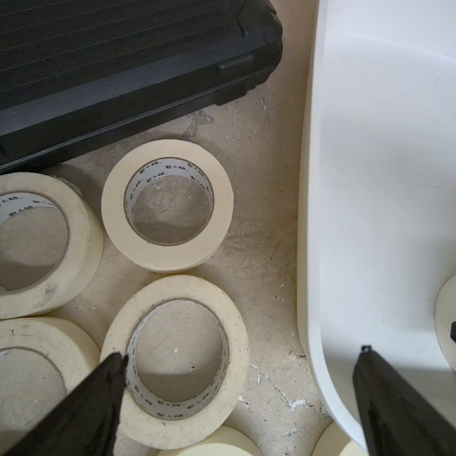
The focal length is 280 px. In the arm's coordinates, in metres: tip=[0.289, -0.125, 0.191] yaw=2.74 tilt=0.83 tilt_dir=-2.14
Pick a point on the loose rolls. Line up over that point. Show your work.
Loose rolls: pixel (166, 205)
Going straight down, the gripper lands at: (212, 336)
Gap right in the image ≈ -0.053 m
Gap up in the image ≈ 0.117 m
Image right, in the arm's axes = (cos(yaw), sin(yaw)) = (cos(2.74), sin(2.74)) = (-0.920, 0.391)
Image up, in the arm's axes = (-sin(yaw), cos(yaw)) = (-0.391, -0.920)
Move = gap right × image right + gap up × image up = -0.053 × (-0.920, 0.391) + 0.117 × (-0.391, -0.920) = (0.003, -0.128) m
Target = tip + move = (0.289, -0.125) + (0.003, -0.128) = (0.292, -0.253) m
Distance to move = √(0.003² + (-0.128)²) = 0.128 m
Already lined up (within 0.02 m)? 0.128 ≥ 0.02, so no
